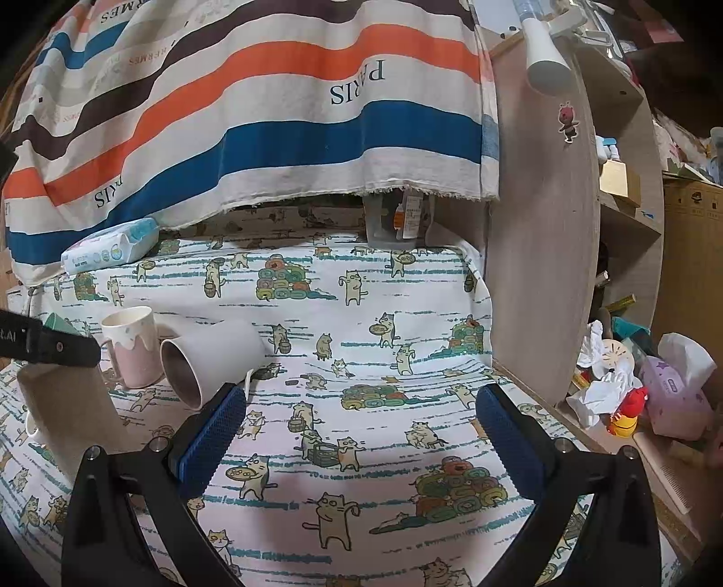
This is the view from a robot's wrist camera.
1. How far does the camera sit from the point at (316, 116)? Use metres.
0.329m
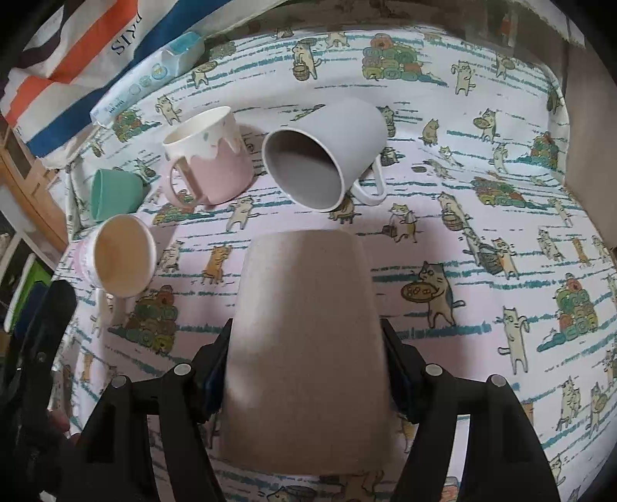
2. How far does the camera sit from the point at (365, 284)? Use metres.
0.092m
